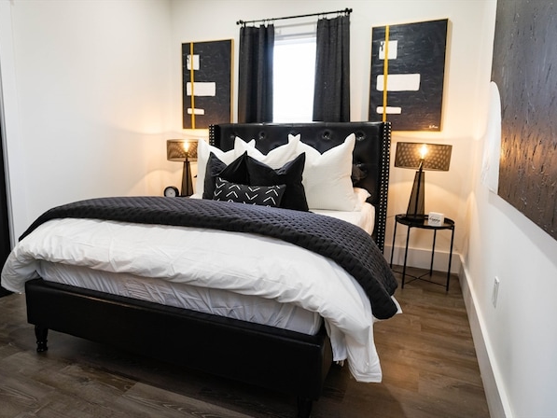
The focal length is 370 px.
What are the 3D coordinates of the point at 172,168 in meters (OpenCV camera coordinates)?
(-1.28, -0.49, 4.48)

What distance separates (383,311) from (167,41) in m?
4.02

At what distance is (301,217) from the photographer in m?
1.86

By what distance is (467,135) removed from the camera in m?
3.34

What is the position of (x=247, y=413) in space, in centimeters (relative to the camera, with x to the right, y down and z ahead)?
(-13, 89, 162)

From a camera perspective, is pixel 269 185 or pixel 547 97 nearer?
pixel 547 97

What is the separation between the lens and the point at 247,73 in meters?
3.83

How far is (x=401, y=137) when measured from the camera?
3.52 metres

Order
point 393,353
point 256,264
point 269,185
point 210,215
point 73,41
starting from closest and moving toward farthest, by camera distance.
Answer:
point 256,264, point 210,215, point 393,353, point 269,185, point 73,41

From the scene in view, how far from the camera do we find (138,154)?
4.08m

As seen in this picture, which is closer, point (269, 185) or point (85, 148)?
point (269, 185)

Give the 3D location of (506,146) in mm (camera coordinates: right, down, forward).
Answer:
(1050, -286, 1713)

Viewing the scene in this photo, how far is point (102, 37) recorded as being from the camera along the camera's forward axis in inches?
137

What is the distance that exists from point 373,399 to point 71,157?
3.04 m

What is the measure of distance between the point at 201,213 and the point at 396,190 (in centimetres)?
237

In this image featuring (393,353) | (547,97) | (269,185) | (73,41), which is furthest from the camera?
(73,41)

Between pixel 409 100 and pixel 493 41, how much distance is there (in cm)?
96

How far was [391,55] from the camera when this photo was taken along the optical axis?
340cm

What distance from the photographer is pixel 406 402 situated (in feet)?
5.66

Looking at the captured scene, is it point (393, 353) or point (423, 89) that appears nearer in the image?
point (393, 353)

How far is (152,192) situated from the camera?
4354 mm

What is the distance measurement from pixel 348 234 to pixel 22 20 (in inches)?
113

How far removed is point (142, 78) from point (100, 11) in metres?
0.73
